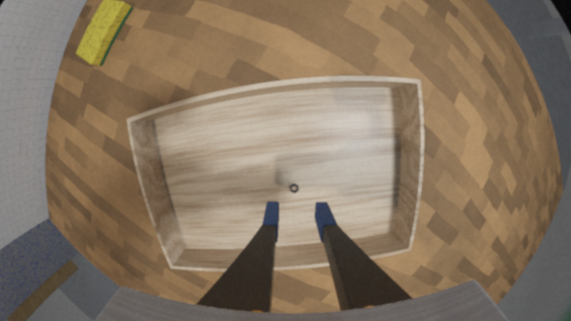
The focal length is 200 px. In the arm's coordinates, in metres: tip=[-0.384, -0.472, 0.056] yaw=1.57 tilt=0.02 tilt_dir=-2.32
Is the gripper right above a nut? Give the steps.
Nut: at (292, 190)
Spot straight below the gripper: (294, 178)
Gap right in the picture: about -0.002 m
Gap up in the picture: about -0.013 m
Picture right, in the arm's axes = (cos(yaw), sin(yaw)) = (cos(1.57), sin(1.57)) = (0.001, 1.000)
Picture up, in the arm's axes = (-sin(yaw), cos(yaw)) = (-1.000, 0.001)
Move = gap right * picture right + gap up * picture up = -0.002 * (0.001, 1.000) + (-0.013) * (-1.000, 0.001) = (0.013, -0.002) m
Target = tip + move = (-0.384, -0.472) + (0.013, -0.002) = (-0.371, -0.474) m
Distance to move = sqrt(0.013^2 + (-0.002)^2) = 0.013 m
Lined up (within 0.02 m)? 0.013 < 0.02, so yes
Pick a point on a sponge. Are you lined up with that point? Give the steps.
Sponge: at (106, 34)
Spot straight below the gripper: (294, 178)
Gap right in the picture: about -0.260 m
Gap up in the picture: about 0.217 m
Picture right, in the arm's axes = (cos(yaw), sin(yaw)) = (cos(1.57), sin(1.57)) = (0.001, 1.000)
Picture up, in the arm's axes = (-sin(yaw), cos(yaw)) = (-1.000, 0.001)
Move = gap right * picture right + gap up * picture up = -0.260 * (0.001, 1.000) + 0.217 * (-1.000, 0.001) = (-0.217, -0.260) m
Target = tip + move = (-0.384, -0.472) + (-0.217, -0.260) = (-0.601, -0.732) m
Distance to move = sqrt((-0.217)^2 + (-0.260)^2) = 0.339 m
Lined up (within 0.02 m)? 0.339 >= 0.02, so no
